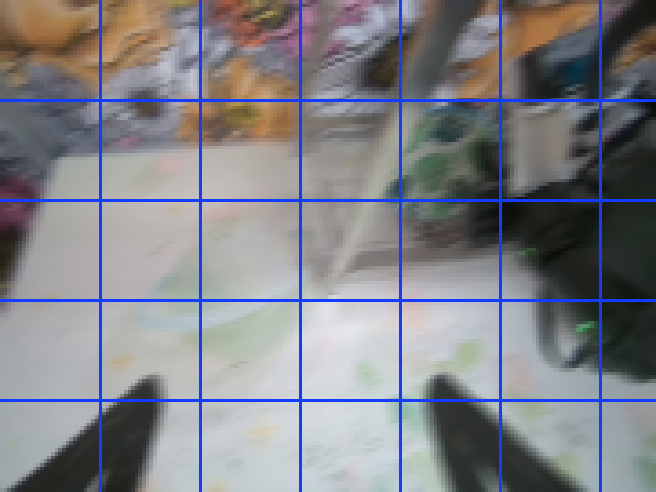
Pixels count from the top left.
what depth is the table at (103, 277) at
0.350 m
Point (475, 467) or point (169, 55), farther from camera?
point (169, 55)
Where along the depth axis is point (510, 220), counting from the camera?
0.237 m
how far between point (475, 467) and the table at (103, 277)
0.441 m
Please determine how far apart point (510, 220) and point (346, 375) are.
0.241 m
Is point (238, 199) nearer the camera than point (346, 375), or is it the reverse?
point (346, 375)
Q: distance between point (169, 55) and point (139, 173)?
0.183 m
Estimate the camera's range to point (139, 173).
0.438 m
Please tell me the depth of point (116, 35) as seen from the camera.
0.349 m
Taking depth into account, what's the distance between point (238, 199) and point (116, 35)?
0.272 m
